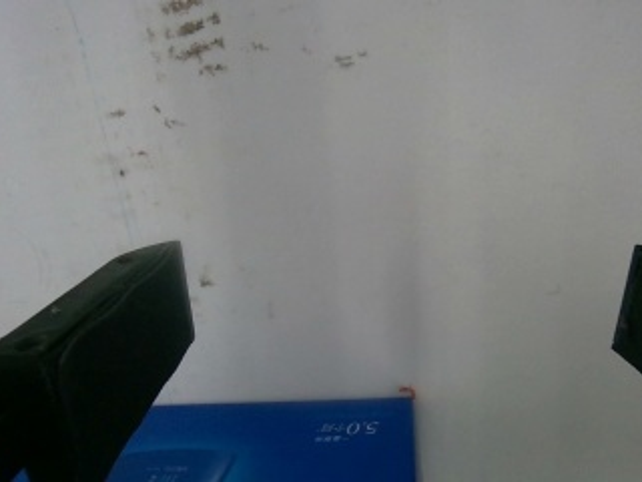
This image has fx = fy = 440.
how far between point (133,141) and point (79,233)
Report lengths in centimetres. 6.6 centimetres
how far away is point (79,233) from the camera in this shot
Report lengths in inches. 10.4 inches
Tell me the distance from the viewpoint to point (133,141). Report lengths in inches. 9.6 inches
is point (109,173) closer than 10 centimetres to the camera no
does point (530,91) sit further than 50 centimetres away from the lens no
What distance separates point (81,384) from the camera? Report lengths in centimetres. 6.5 centimetres
